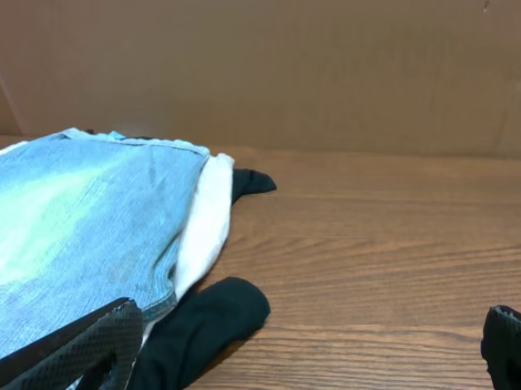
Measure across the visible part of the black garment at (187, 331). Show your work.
Real size ≈ 4.7 cm
Edges: (172, 312), (211, 360)
Size in pixels = √((211 − 172)² + (360 − 312)²) = 62 px
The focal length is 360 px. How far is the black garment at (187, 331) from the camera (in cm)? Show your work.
Depth = focal length × real size ÷ size in pixels = 360 × 4.7 ÷ 62 = 27.3 cm
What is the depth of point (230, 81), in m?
0.555
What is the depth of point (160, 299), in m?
0.248
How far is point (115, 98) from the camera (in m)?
0.562
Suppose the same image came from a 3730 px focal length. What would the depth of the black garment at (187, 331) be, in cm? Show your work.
Depth = focal length × real size ÷ size in pixels = 3730 × 4.7 ÷ 62 = 282.8 cm
